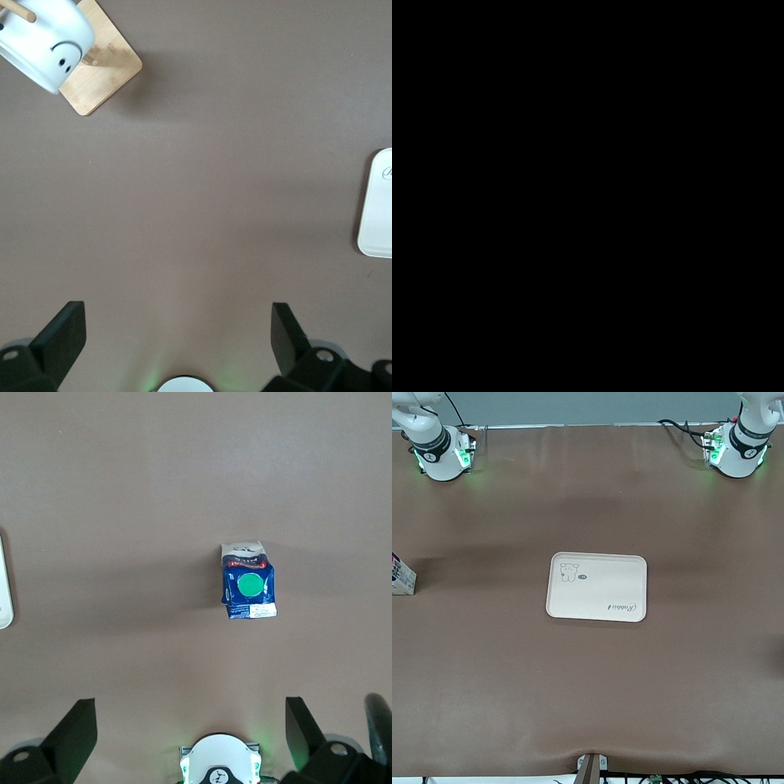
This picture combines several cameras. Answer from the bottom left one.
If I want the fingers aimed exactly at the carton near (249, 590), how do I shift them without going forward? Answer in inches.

2.5 inches right; 0.9 inches up.

